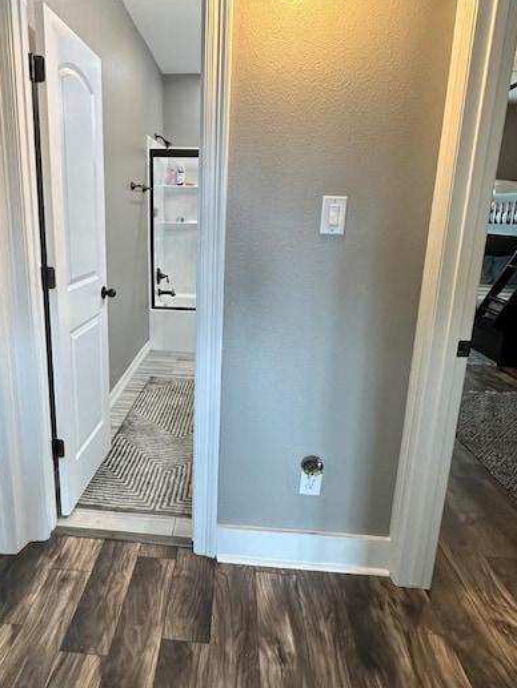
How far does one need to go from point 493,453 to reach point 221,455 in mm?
1895

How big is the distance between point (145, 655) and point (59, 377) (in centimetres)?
101

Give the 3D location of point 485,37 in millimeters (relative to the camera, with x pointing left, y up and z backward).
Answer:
(-616, 859, -1245)

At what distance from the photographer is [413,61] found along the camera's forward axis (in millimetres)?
1327

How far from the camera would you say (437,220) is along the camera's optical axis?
1.42 meters

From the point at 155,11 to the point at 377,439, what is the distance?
3.02 m

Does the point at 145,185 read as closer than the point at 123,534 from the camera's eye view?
No

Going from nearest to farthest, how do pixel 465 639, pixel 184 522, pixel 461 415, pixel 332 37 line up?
pixel 332 37
pixel 465 639
pixel 184 522
pixel 461 415

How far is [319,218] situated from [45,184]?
995mm

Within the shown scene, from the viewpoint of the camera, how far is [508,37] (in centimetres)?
125

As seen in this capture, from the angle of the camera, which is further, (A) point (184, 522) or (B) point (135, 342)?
(B) point (135, 342)

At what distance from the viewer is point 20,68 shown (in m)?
1.26

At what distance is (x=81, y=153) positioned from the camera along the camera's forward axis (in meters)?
1.78

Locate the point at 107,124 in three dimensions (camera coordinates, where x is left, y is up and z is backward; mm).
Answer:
(957, 1385, -2484)

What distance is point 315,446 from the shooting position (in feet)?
5.51

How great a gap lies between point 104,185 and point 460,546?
2503mm

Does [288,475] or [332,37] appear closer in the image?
[332,37]

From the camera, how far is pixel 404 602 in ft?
5.57

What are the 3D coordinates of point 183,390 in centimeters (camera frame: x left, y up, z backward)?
(62, -35, -334)

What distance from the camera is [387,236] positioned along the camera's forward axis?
1.47m

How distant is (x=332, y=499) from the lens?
5.72ft

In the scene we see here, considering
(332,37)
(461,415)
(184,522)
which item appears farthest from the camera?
(461,415)

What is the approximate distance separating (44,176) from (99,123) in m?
0.73
